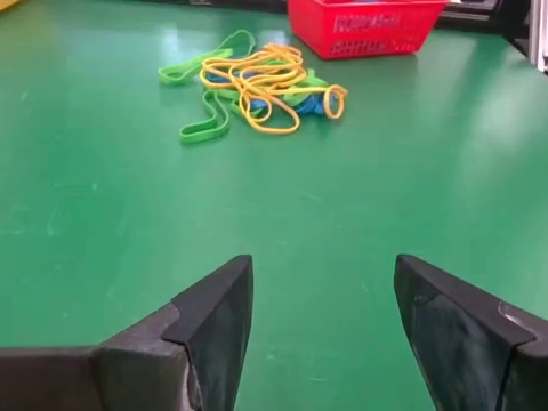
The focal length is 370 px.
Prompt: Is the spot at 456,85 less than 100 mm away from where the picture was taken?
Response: no

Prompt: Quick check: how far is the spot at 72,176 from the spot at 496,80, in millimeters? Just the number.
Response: 403

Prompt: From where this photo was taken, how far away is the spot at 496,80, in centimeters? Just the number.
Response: 37.8

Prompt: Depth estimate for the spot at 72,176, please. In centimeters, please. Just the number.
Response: 23.1

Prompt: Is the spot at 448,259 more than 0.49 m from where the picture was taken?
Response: no

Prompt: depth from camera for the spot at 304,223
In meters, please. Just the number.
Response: 0.213

